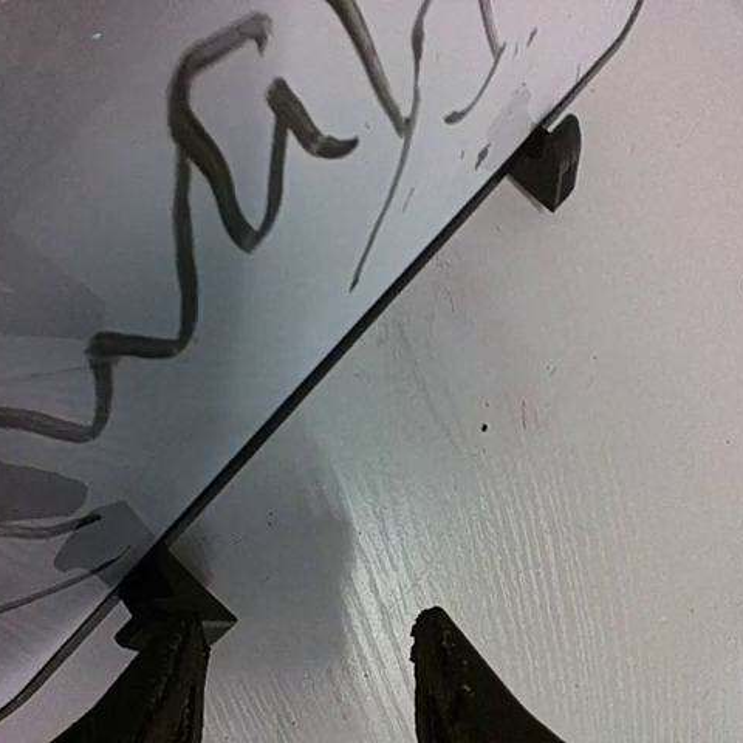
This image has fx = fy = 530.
Query: Give me the side offset to the whiteboard at 119,215, measured from the fingertips. Answer in a sentence.
Result: It's 1.9 cm to the left.
Query: How far away from the viewer does the whiteboard at 119,215 sit? Tell me briefly.
Result: Estimated at 4.7 cm.
